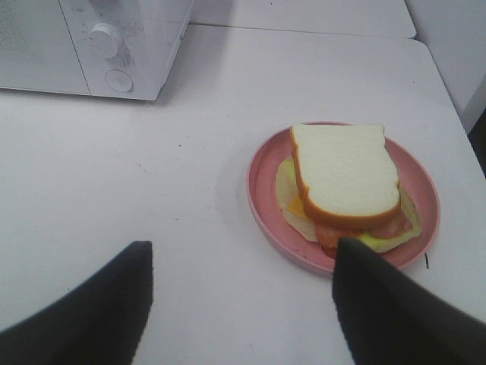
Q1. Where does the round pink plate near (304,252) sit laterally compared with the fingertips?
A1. 6.8 centimeters to the right.

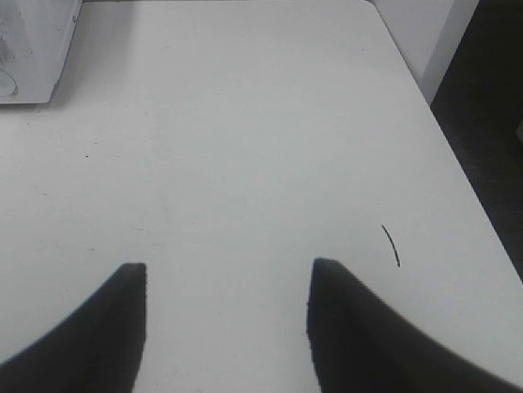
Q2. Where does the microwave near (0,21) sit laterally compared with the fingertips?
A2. 19.7 centimeters to the left.

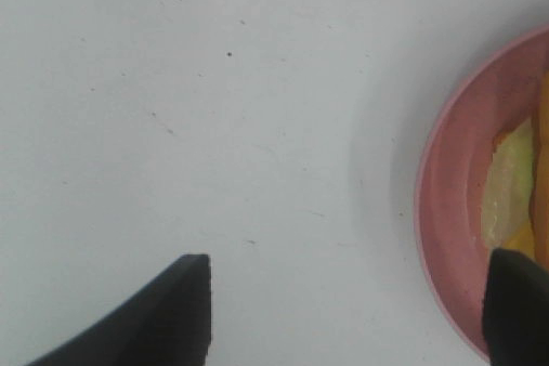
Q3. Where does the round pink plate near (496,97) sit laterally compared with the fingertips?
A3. 8.4 centimeters to the right.

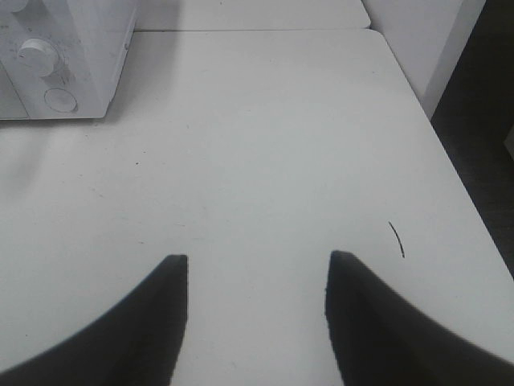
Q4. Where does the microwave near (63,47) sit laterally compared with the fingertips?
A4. 19.7 centimeters to the left.

